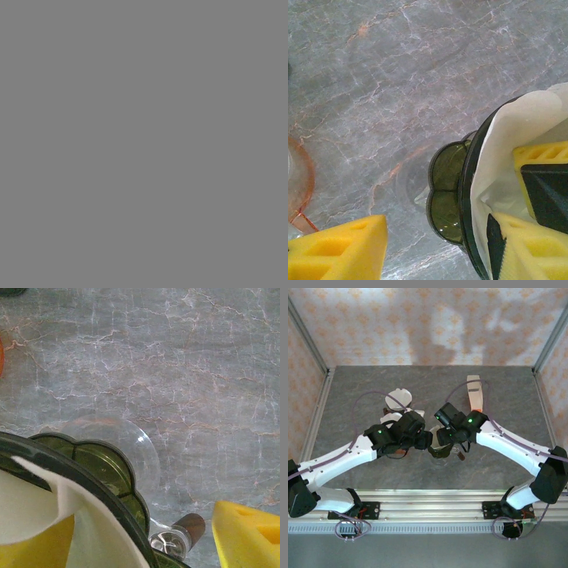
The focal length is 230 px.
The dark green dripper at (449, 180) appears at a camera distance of 16.2 cm.
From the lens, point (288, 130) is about 24.9 cm away.
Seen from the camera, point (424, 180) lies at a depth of 27.8 cm.
